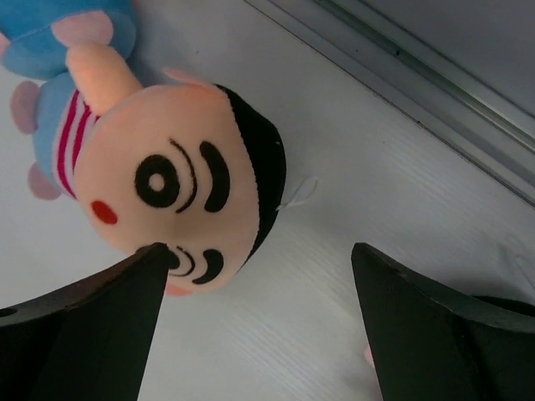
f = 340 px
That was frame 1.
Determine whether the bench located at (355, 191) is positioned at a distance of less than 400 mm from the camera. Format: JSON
{"value": true}
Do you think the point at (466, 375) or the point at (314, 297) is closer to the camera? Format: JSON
{"value": "point at (466, 375)"}
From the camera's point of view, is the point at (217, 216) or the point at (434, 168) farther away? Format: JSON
{"value": "point at (434, 168)"}
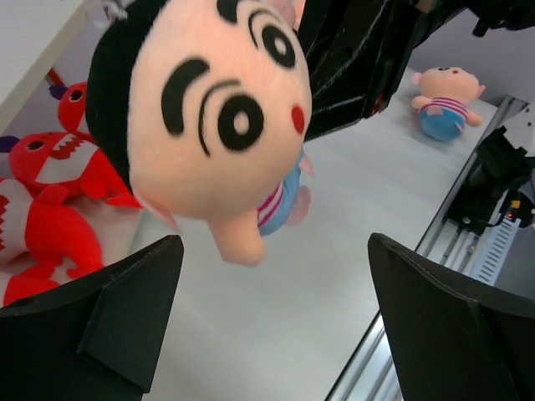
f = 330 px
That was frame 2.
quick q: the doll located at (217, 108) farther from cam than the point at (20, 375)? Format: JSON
{"value": true}
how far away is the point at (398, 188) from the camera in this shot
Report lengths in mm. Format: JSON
{"value_mm": 644}
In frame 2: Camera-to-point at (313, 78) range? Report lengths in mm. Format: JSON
{"value_mm": 207}
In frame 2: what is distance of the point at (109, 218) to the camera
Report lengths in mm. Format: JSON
{"value_mm": 526}
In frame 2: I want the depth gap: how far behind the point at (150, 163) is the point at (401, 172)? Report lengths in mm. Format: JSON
{"value_mm": 532}
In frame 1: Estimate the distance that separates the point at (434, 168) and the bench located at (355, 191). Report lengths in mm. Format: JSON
{"value_mm": 50}
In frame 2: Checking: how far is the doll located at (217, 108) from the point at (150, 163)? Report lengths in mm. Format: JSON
{"value_mm": 35}
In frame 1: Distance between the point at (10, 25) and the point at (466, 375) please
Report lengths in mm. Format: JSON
{"value_mm": 247}
